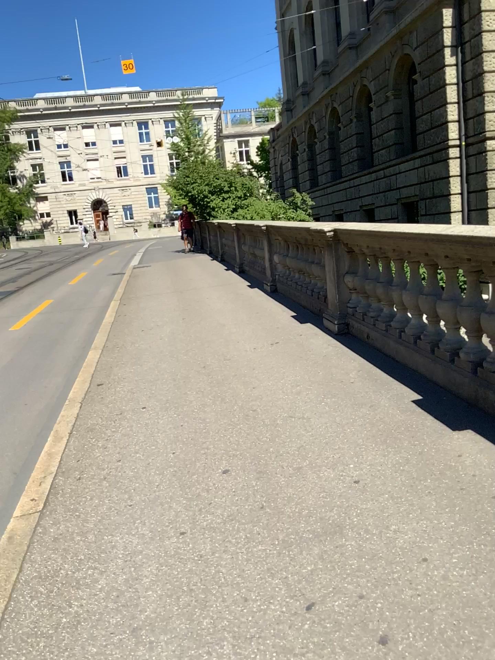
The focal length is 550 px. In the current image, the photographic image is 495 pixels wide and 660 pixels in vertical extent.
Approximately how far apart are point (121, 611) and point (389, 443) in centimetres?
165

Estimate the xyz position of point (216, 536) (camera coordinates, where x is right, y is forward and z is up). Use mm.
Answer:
(-141, 2420, -918)

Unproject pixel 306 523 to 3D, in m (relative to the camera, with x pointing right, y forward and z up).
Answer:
(0.26, 2.42, -0.86)

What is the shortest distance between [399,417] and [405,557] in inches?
51.7

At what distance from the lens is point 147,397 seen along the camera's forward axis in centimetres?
435

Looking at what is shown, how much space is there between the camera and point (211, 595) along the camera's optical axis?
2049 millimetres

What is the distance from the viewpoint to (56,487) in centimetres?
303

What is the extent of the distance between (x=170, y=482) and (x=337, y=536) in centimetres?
103

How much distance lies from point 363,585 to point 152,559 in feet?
2.90

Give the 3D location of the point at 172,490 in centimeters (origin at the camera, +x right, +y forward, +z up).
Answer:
(-39, 286, -84)

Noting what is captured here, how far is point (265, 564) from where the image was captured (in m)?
2.19

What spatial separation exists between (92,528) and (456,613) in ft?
5.31

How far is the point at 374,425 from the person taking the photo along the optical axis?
3.29 m

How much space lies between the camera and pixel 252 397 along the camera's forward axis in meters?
4.08

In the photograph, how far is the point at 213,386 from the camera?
173 inches

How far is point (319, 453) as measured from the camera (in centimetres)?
304

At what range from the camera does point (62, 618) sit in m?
2.02
